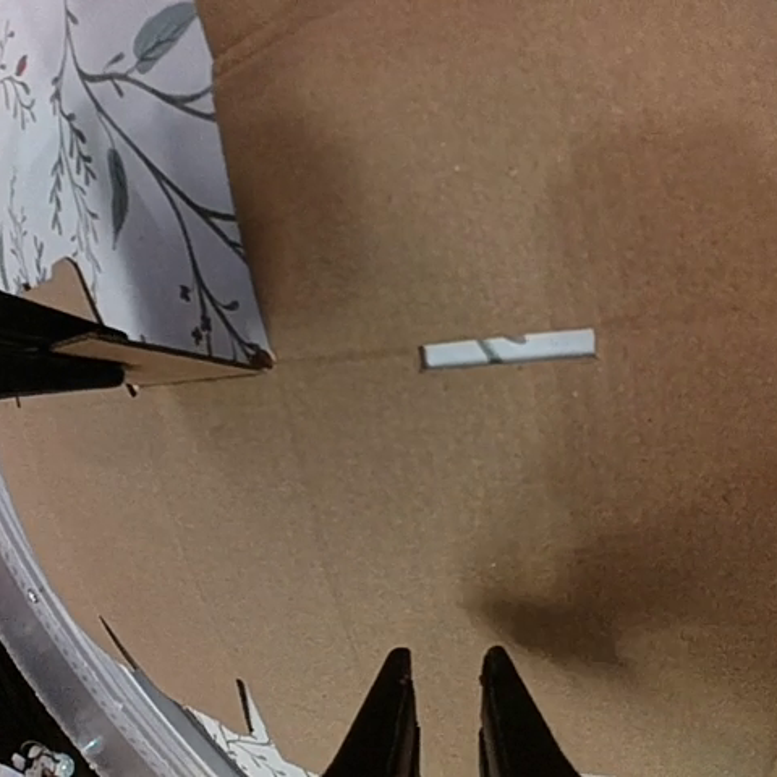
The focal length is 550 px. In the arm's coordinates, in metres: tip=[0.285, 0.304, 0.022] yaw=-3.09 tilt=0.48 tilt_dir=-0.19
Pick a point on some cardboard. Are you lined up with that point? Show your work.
Cardboard: pixel (693, 518)
Spot straight below the gripper: (479, 621)
Error right in the picture ≈ 0.037 m
Error up in the picture ≈ 0.033 m
Picture right, in the arm's axes = (cos(yaw), sin(yaw)) = (cos(-3.09), sin(-3.09)) = (-0.999, -0.052)
Picture up, in the arm's axes = (-sin(yaw), cos(yaw)) = (0.052, -0.999)
Move = error right · picture right + error up · picture up = 0.037 · (-0.999, -0.052) + 0.033 · (0.052, -0.999) = (-0.035, -0.035) m
Goal = tip + move = (0.285, 0.304) + (-0.035, -0.035) = (0.250, 0.269) m
Length of the move = √((-0.035)² + (-0.035)²) = 0.049 m
Lined up (within 0.02 m)? 0.049 ≥ 0.02, so no
